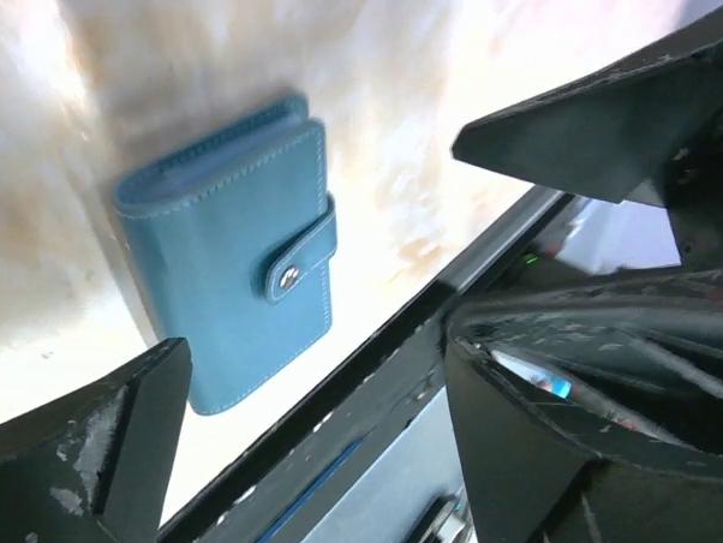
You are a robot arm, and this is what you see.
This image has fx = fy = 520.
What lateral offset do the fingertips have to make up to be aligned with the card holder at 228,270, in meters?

Left by 0.028 meters.

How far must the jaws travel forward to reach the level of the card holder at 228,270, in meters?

0.033 meters.

